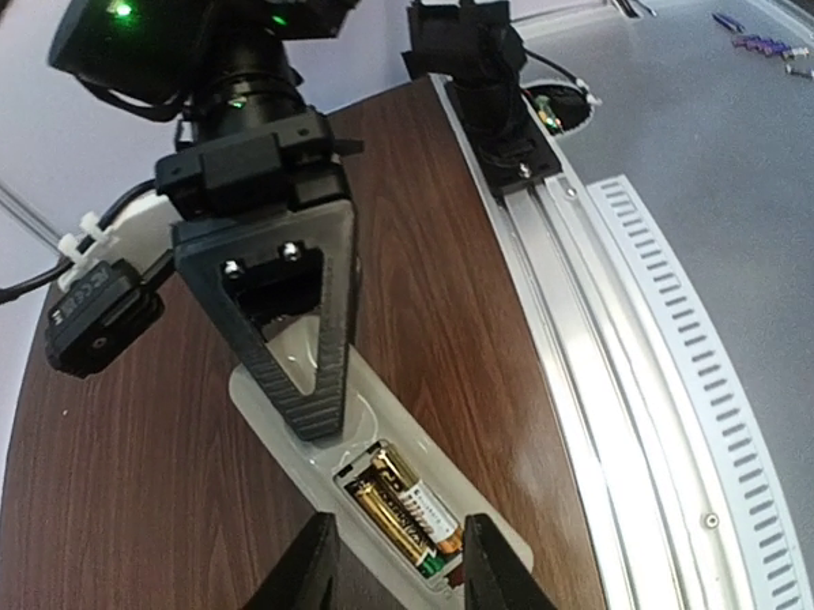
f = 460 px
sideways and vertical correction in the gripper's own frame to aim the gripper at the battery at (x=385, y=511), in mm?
left: 5 and down: 38
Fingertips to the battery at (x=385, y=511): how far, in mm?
53
